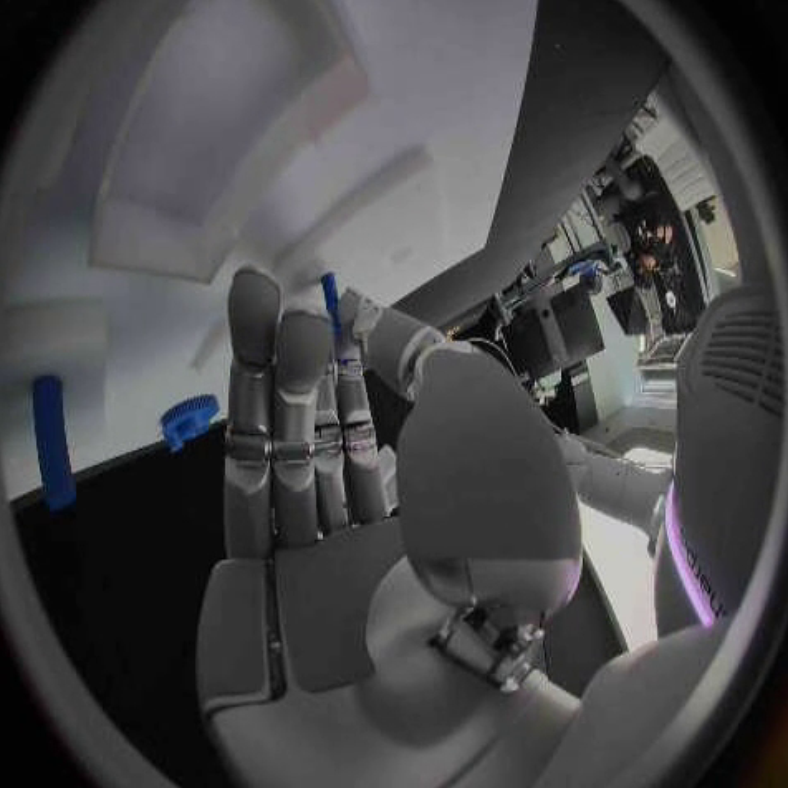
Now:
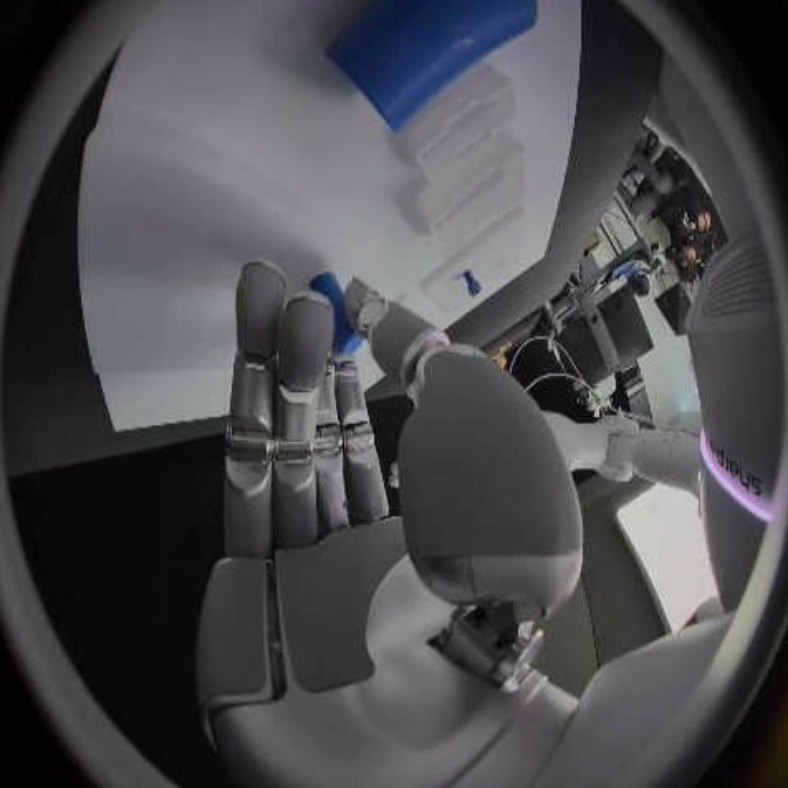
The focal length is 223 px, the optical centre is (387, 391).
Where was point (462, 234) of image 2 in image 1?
[275, 215]
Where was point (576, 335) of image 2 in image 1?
[524, 327]
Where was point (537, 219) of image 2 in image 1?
[467, 182]
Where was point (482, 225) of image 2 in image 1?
[323, 190]
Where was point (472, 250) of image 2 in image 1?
[324, 240]
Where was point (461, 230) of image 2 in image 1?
[265, 210]
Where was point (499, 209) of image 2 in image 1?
[355, 150]
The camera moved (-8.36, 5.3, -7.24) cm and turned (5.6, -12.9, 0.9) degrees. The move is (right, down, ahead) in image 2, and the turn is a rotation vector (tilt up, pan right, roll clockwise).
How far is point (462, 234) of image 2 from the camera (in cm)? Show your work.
In image 1: (275, 215)
Lens distortion: too large to triangulate
Estimated depth ≈ 15.1 cm
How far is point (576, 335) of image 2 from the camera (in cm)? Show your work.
In image 1: (524, 327)
Lens distortion: too large to triangulate
Estimated depth ≈ 92.7 cm
